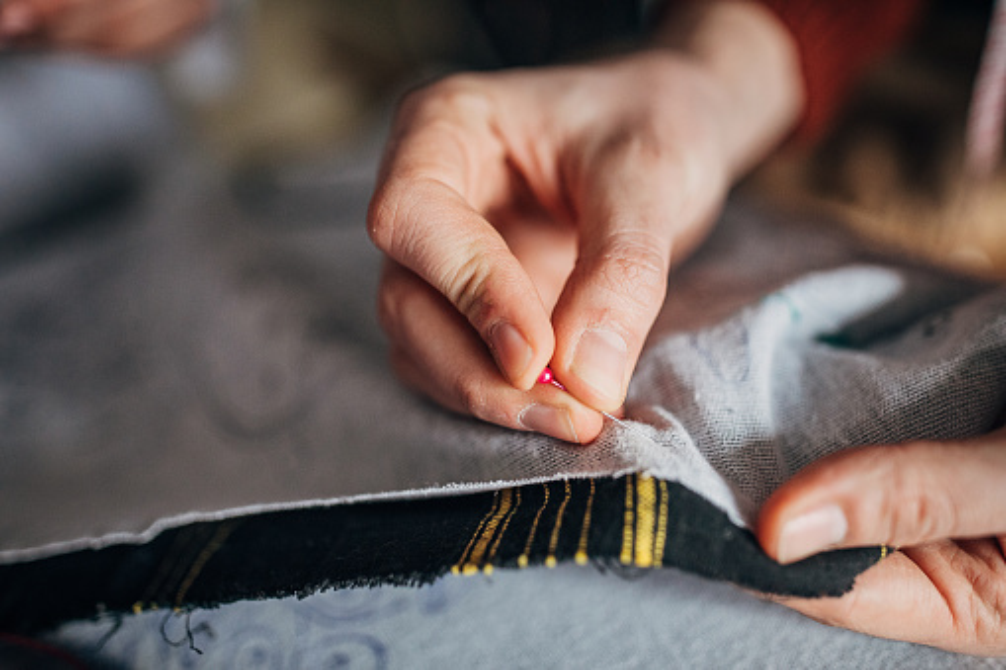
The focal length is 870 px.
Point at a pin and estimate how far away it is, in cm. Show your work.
Location: (607, 416)
Edge pixels: (540, 374), (661, 445)
Apparent size = sqrt((661 - 540)^2 + (445 - 374)^2) = 140 px
Real size: about 2.8 cm
Depth = focal length * real size / apparent size = 870 * 2.8 / 140 = 17.4 cm
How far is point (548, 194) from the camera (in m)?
0.226
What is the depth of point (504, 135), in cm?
21.9
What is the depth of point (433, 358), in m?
0.188
